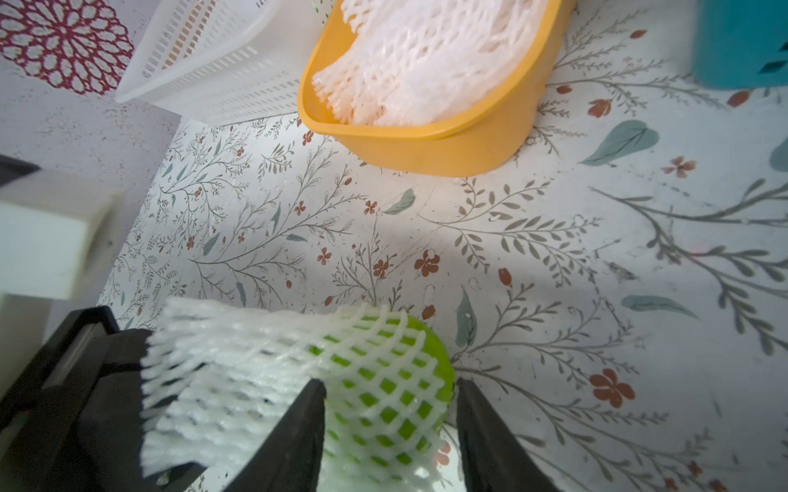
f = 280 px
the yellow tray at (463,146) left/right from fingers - Right 0.036 meters.
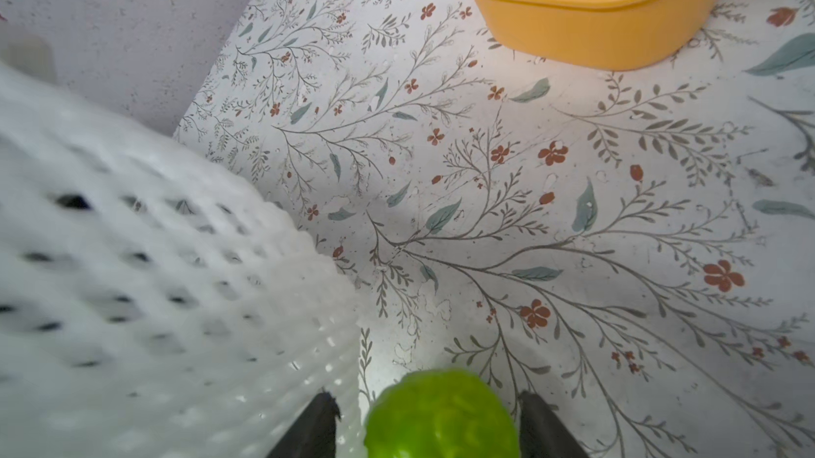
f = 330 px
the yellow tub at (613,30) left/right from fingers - Right 0.097 meters.
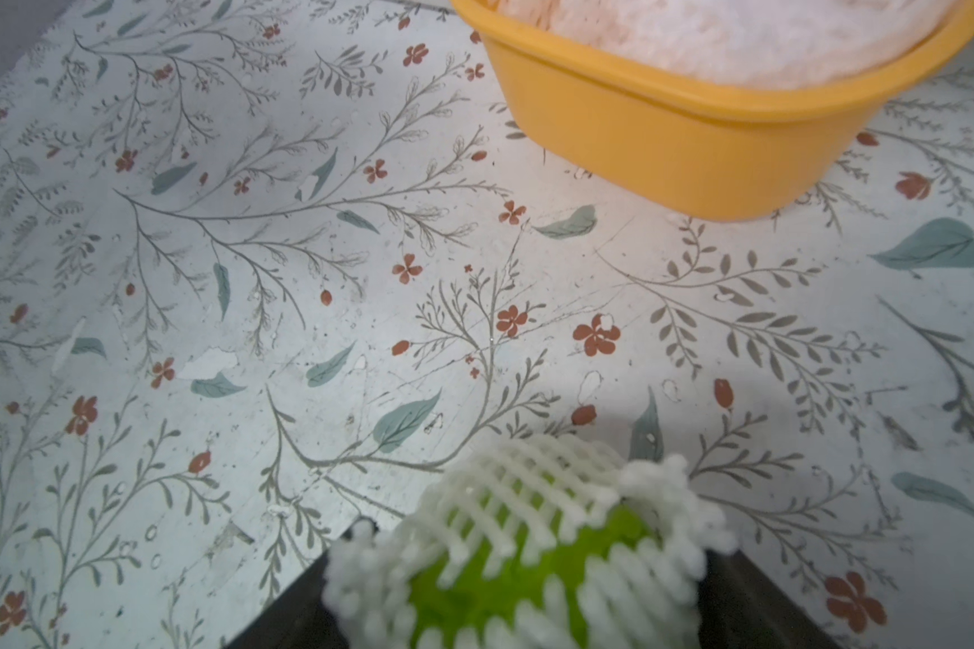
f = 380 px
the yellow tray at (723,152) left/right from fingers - Right 0.054 meters.
